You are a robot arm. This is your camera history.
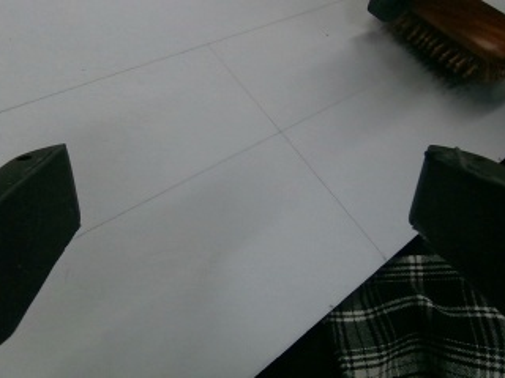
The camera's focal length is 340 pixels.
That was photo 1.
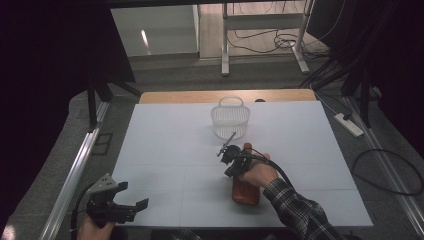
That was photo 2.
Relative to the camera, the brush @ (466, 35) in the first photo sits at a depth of 28.4 centimetres.
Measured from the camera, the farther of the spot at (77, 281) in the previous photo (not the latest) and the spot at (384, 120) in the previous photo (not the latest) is the spot at (384, 120) in the previous photo (not the latest).
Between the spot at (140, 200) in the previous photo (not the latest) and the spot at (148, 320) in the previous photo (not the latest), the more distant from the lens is the spot at (140, 200) in the previous photo (not the latest).
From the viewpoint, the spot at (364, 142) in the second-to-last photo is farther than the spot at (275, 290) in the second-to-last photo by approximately 7.0 centimetres.
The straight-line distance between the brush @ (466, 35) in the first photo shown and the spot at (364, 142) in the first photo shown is 12.5 centimetres.
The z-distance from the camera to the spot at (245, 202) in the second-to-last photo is 20.9 centimetres.
